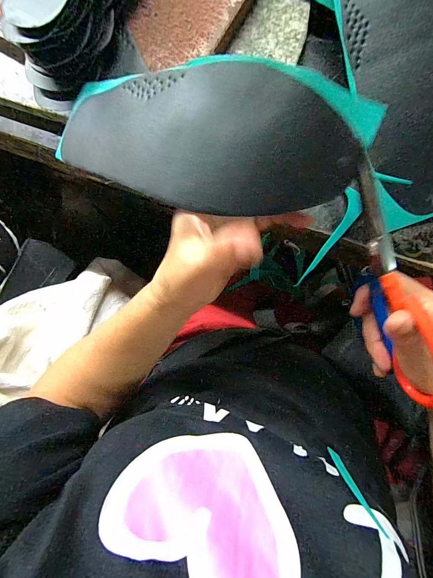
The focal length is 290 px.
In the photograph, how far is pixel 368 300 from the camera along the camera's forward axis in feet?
0.773

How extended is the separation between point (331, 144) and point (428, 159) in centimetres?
15.0

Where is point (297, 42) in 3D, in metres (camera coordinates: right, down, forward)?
(0.080, -0.242, 0.288)

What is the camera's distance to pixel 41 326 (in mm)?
436

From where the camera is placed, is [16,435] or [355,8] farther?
[355,8]

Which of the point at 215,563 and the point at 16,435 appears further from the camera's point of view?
the point at 16,435

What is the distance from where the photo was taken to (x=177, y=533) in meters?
0.170

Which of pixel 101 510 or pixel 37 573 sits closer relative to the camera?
pixel 37 573

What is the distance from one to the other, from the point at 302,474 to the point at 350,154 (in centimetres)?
22.4

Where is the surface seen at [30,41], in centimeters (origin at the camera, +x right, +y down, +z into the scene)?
(-15.9, -21.1, 25.1)

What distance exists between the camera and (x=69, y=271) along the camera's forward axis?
0.500 m

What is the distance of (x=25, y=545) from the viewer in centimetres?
15.3

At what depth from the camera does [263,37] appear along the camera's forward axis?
0.963ft

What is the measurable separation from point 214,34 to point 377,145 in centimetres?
18.5

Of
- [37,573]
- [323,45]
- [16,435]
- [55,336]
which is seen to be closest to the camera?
[37,573]

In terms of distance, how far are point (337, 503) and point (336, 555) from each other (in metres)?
0.029

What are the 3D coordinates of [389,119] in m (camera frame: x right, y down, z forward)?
(0.157, -0.154, 0.266)

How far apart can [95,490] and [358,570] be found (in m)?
0.165

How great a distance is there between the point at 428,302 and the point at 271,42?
285 mm

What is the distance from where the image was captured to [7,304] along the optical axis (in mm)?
396

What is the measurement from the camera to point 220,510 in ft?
0.614

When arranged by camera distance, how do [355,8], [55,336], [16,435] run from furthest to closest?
1. [55,336]
2. [355,8]
3. [16,435]

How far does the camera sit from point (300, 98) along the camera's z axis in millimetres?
178
